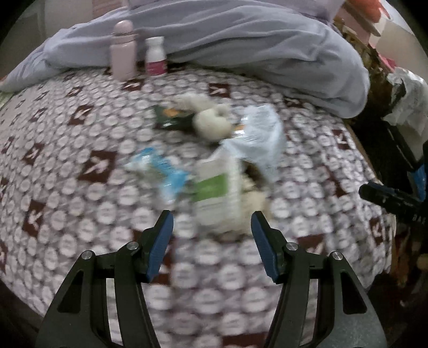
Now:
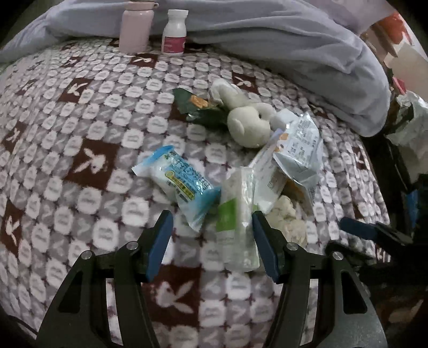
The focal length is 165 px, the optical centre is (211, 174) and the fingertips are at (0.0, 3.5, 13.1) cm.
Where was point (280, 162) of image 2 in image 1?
[238, 148]
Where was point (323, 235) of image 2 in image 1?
[295, 210]
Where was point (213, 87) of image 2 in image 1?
[181, 99]
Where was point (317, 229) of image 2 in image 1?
[288, 205]
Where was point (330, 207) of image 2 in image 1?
[303, 186]
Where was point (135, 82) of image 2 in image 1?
[127, 104]
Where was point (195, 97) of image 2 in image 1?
[168, 109]
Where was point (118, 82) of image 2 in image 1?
[113, 105]
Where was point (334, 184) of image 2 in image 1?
[309, 165]
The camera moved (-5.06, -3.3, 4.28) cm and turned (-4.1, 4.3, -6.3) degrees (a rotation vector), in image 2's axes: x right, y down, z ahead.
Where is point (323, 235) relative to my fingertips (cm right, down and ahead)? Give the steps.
Same point in image 1: (295, 210)
Lens distortion: too large to triangulate
Estimated depth ~ 16.8 cm
Right of the camera ~ 14.5 cm
Down from the camera ~ 7.8 cm
From the fingertips = (right, down, depth) - fingertips = (14.5, 7.8, 16.8) - (0.0, 3.5, 13.1) = (14.5, 4.3, 3.7) cm
Between the fingers? no
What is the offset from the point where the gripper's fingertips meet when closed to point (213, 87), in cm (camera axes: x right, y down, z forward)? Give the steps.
Same point in image 1: (181, 99)
Lens distortion: large, but it mostly cancels out here
Corrected for the turn = (181, 99) rotated by (4.1, -4.3, 6.3) degrees = (176, 79)
Disparity in x = 176 - 213 = -37 px
Pixels from centre = 176 - 211 = -35 px
Depth = (focal length * move right - pixels from centre * move ahead) / disparity = (165 * (-5.06) - (-35) * 4.28) / (-37) = (-834.9 - (-149.8)) / (-37) = -685.1 / (-37) = 18.5 cm
Right of the camera ~ 0.2 cm
Down from the camera ~ -10.9 cm
From the fingertips = (right, down, depth) - fingertips = (0.2, -10.9, 18.5) - (0.0, 3.5, 13.1) = (0.2, -14.4, 5.4) cm
Between the fingers? no
